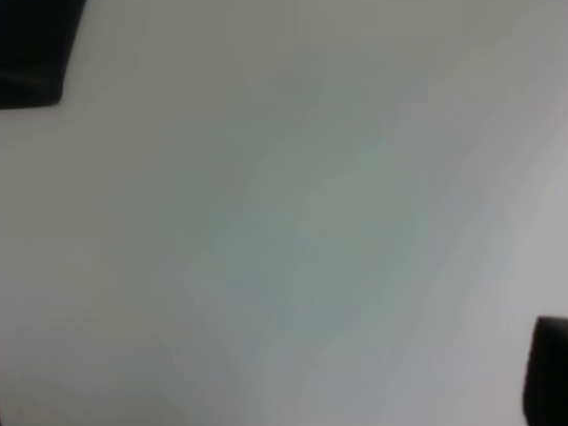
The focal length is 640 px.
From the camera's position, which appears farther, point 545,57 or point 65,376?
point 545,57

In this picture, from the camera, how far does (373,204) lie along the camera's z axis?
42.4 cm

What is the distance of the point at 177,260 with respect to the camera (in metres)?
0.403

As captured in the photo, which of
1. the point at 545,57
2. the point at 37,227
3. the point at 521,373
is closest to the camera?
the point at 521,373

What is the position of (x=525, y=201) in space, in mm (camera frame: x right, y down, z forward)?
(158, -8, 423)

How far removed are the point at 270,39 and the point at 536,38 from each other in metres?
0.207

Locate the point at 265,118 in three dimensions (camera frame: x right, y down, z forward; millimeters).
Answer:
(-13, -68, 467)

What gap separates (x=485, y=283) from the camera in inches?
15.34

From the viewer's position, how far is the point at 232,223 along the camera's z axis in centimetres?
41.8

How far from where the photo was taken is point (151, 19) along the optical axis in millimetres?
526

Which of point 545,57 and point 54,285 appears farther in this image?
point 545,57

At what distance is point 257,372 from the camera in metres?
0.361

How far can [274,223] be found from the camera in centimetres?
41.7

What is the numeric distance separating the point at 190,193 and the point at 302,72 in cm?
13.4

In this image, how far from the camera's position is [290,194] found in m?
0.430

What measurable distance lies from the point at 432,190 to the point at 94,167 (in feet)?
0.751

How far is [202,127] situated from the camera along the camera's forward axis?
0.463m

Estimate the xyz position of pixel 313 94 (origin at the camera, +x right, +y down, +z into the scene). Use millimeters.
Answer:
(22, -88, 479)

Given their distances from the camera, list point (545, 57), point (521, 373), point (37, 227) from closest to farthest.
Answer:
point (521, 373)
point (37, 227)
point (545, 57)

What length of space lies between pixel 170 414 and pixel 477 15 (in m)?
0.386

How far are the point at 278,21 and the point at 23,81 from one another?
19.6cm

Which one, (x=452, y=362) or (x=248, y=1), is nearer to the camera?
(x=452, y=362)

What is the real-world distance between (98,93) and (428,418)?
322mm
